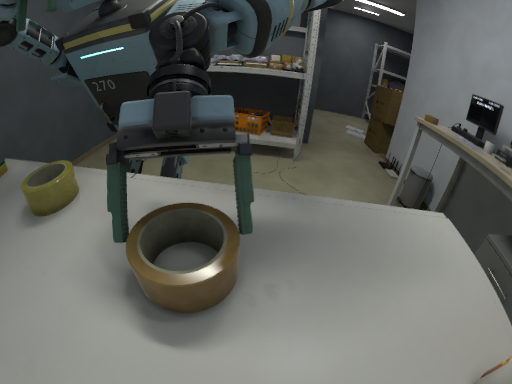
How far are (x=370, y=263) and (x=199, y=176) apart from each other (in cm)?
185.0

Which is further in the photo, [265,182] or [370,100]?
[370,100]

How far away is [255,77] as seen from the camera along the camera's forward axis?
99.52 inches

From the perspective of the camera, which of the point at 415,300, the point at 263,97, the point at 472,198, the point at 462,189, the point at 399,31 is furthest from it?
the point at 399,31

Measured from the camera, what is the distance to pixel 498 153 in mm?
713

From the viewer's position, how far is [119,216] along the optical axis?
17.7 cm

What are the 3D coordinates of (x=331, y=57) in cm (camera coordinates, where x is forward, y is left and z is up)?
(453.6, -183.1, 326.2)

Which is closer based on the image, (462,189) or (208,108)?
(208,108)

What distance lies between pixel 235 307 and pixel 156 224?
110 mm

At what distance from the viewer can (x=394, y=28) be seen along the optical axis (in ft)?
12.432

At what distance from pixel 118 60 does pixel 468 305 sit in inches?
33.91

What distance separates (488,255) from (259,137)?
87.24 inches

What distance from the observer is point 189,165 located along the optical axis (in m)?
2.117

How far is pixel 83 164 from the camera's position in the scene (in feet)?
6.550

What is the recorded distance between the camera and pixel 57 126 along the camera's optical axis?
1.594m

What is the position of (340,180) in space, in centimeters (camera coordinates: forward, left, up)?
(212.4, -84.4, 11.5)

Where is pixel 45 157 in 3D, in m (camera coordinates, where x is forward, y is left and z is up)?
(1.507, 2.096, 0.343)

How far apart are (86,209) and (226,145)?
239mm

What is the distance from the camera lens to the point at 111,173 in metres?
0.178

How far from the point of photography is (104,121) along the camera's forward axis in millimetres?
2363

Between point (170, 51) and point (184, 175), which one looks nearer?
point (170, 51)

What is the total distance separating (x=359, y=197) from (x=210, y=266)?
6.494 ft

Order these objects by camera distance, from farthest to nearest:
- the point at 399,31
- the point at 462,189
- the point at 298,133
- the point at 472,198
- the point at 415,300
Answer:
the point at 399,31 > the point at 298,133 > the point at 462,189 > the point at 472,198 > the point at 415,300
